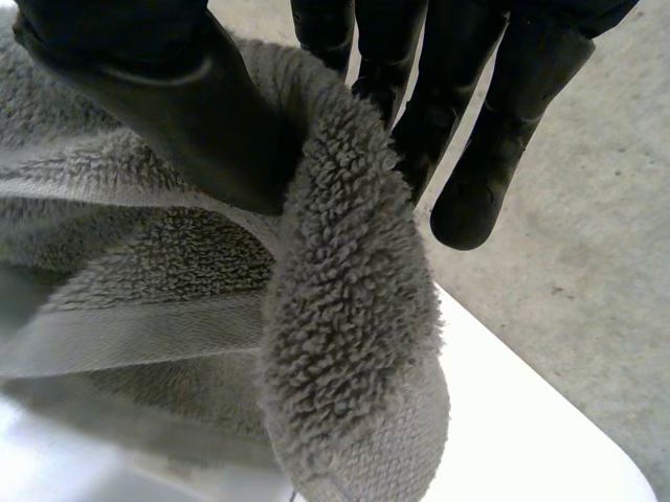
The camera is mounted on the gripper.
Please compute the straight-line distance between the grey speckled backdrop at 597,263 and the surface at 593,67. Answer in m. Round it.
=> 0.24
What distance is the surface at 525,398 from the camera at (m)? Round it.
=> 0.49
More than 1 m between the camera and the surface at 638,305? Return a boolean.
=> false
